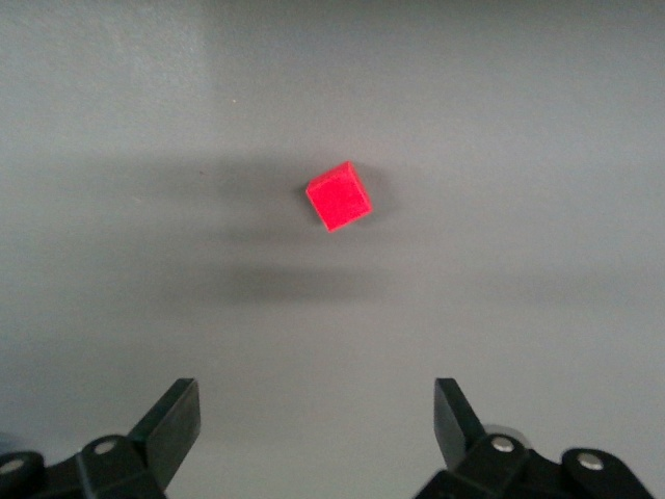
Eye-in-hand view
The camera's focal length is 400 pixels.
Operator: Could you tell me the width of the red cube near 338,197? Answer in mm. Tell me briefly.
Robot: The width across the red cube near 338,197 works out to 38 millimetres.
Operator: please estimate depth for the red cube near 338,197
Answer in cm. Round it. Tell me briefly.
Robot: From where the picture was taken, the red cube near 338,197 is about 29 centimetres away.
